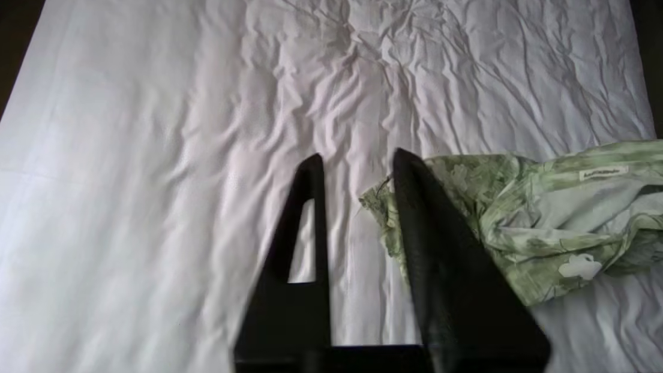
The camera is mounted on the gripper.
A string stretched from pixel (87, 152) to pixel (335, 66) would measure 40 cm.
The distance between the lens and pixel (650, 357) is 64 cm.
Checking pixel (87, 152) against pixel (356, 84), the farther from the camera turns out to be pixel (356, 84).
